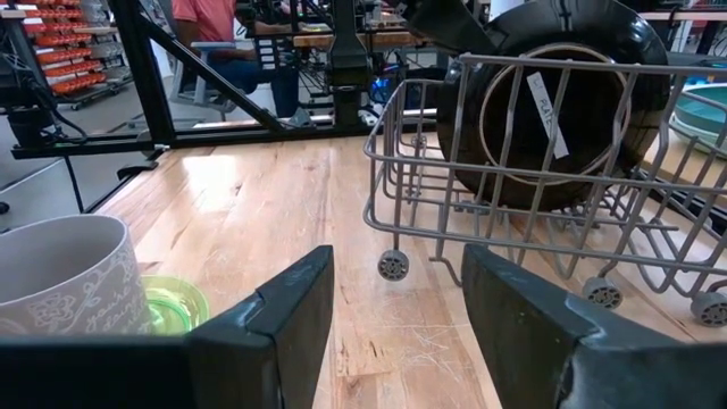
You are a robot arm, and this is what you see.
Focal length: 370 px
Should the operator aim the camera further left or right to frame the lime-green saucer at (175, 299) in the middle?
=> left
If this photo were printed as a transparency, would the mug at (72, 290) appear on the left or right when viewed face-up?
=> left
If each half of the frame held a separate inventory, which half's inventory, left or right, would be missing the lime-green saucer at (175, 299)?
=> right
